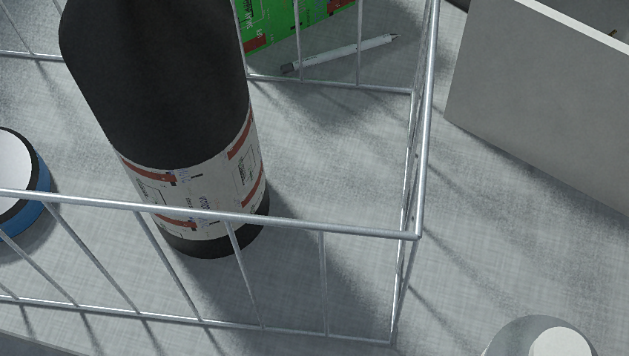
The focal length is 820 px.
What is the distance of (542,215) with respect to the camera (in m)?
0.610

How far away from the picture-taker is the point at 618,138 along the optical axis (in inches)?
21.12

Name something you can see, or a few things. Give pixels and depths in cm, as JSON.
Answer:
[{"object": "pen", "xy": [338, 53], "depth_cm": 66.7}]

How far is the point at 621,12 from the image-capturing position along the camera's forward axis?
68.0cm

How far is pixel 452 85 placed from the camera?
60.1cm

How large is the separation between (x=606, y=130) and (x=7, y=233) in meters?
0.428

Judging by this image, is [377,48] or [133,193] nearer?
[133,193]

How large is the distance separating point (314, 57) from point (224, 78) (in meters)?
0.258

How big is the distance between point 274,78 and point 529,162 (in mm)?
211

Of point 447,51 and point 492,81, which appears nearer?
point 492,81

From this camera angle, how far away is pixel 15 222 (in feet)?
1.959

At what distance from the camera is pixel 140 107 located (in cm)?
39.8

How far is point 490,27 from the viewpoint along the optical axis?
52.0 cm

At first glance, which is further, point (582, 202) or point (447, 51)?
point (447, 51)

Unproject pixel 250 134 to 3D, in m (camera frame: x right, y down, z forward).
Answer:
(-0.039, -0.026, 0.496)

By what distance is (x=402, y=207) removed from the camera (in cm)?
60.7

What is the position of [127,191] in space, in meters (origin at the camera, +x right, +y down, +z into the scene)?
(-0.144, 0.011, 0.628)

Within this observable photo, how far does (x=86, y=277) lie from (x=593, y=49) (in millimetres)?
382
